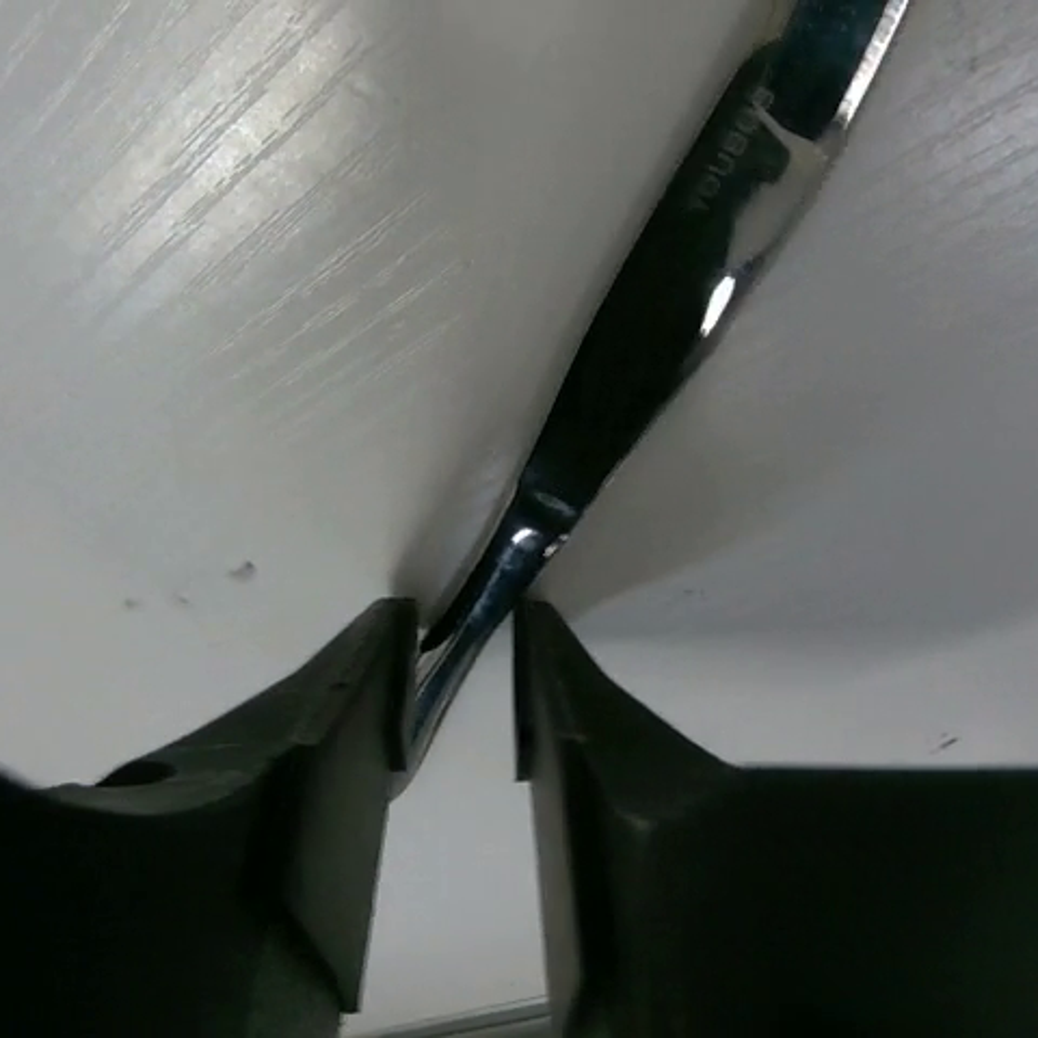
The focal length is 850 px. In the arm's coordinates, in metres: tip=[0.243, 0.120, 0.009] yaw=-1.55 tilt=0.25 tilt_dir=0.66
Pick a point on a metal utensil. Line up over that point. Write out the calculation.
Metal utensil: pixel (762, 156)
Going straight down, the gripper lands at: (461, 621)
Error right in the image: about 0.038 m
Error up in the image: about 0.080 m
Image right, in the arm's axes = (cos(yaw), sin(yaw)) = (cos(-1.55), sin(-1.55)) = (0.021, -1.000)
Image up, in the arm's axes = (-sin(yaw), cos(yaw)) = (1.000, 0.021)
Move = error right * image right + error up * image up = 0.038 * (0.021, -1.000) + 0.080 * (1.000, 0.021) = (0.081, -0.036) m
New position = tip + move = (0.243, 0.120) + (0.081, -0.036) = (0.324, 0.084) m
Length of the move = sqrt(0.081^2 + (-0.036)^2) = 0.089 m
Lined up to begin with (within 0.02 m)? 0.089 >= 0.02, so no
